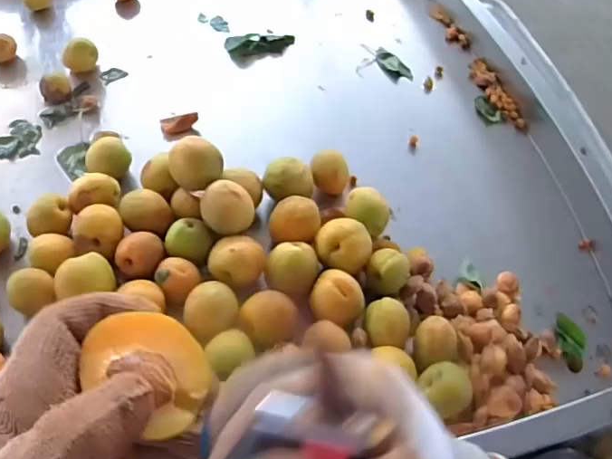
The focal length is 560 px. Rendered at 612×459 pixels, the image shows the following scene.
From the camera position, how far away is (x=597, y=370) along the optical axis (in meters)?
0.45

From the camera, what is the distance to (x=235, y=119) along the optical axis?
1.872 ft

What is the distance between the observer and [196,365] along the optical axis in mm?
218

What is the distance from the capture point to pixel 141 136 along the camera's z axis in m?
0.55

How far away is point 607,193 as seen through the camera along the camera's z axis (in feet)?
1.65

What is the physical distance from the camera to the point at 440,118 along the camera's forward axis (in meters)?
0.61

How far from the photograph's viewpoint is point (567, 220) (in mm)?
540

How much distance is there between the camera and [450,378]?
377mm

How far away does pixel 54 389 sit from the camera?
0.634 ft

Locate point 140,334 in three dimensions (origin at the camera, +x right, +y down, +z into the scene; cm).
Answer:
(-6.8, 4.4, 21.9)
